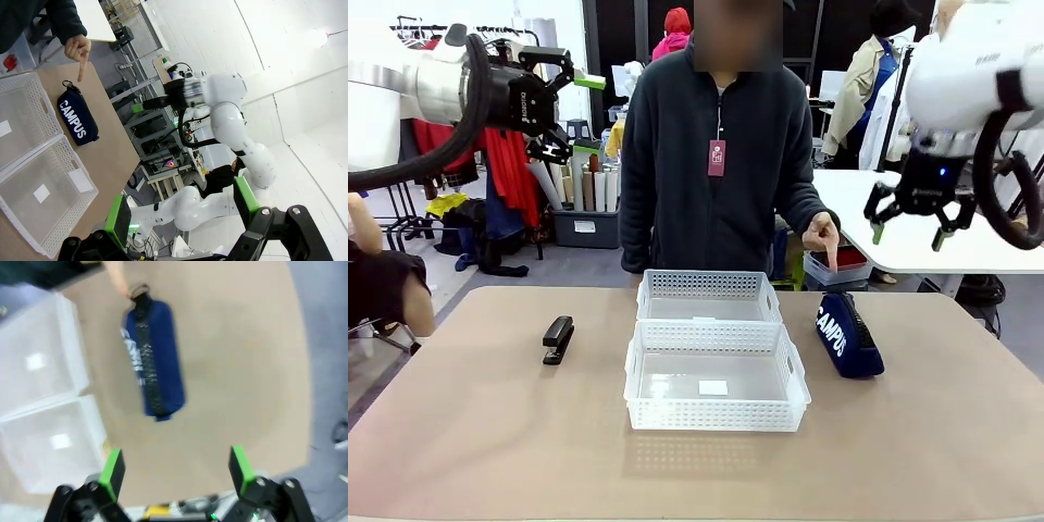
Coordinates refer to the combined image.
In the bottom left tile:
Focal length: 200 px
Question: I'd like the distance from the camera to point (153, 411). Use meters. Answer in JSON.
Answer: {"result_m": 0.318}

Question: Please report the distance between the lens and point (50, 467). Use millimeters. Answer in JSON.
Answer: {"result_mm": 446}

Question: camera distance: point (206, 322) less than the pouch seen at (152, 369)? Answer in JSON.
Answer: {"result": false}

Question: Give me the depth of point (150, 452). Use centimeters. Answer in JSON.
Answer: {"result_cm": 43.2}

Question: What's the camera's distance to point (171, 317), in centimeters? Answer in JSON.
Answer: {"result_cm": 32.1}

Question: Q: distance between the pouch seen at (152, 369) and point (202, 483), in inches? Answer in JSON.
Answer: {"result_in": 12.6}

